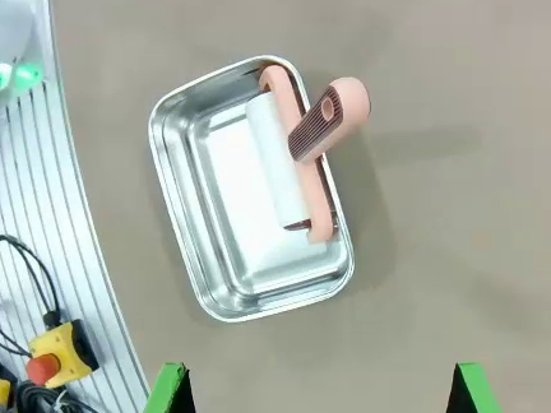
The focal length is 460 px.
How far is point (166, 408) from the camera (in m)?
0.122
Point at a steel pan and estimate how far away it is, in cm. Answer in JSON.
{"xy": [218, 193], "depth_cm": 38.7}
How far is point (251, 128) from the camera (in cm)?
33.9
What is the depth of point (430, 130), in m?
0.356
